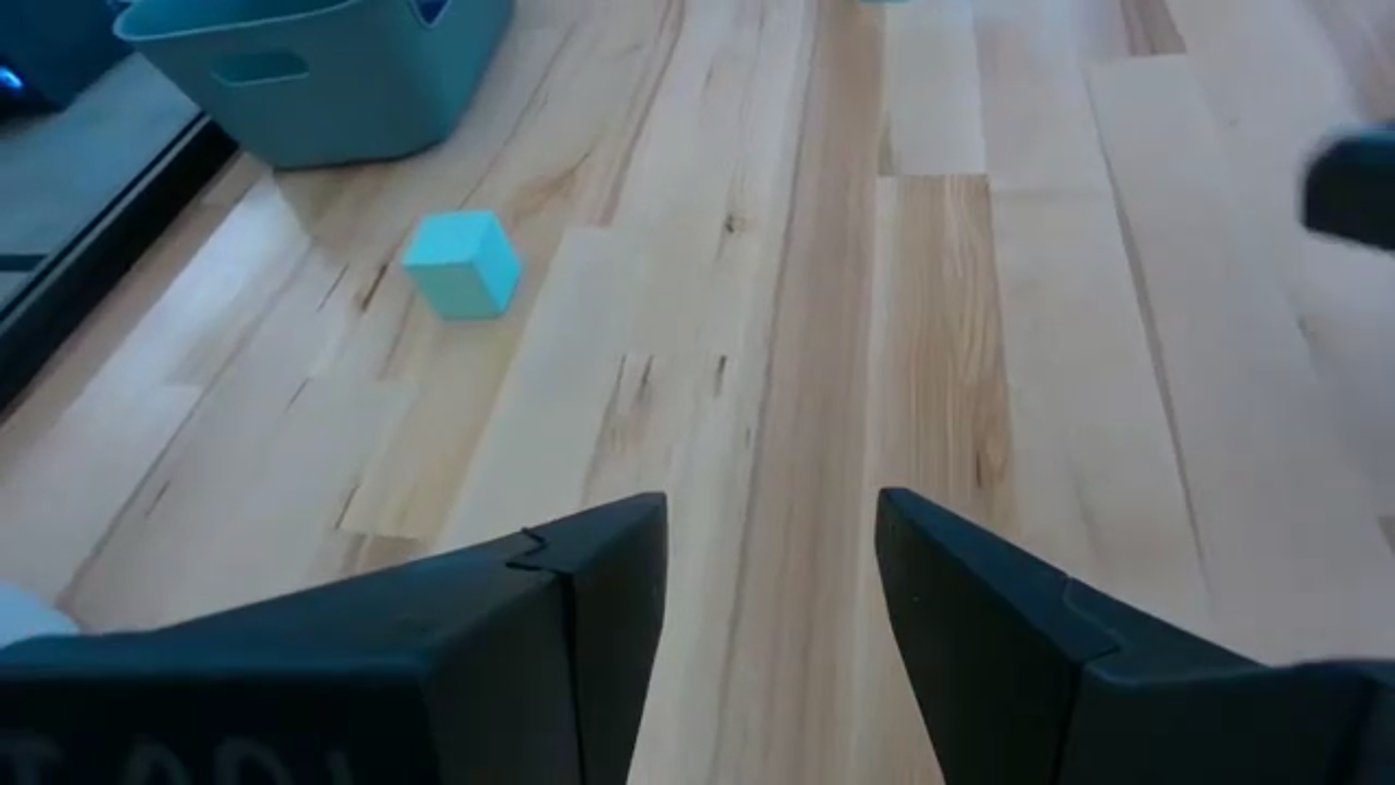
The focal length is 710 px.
### Estimate the little cyan cube's real width, not how big it looks in the image.
A: 24 mm
B: 45 mm
B

### Please report the distance between the lens and the little cyan cube.
A: 261 mm
B: 131 mm
A

### Please tell me the depth of the teal bin as seen from the camera.
A: 320 mm
B: 628 mm
A

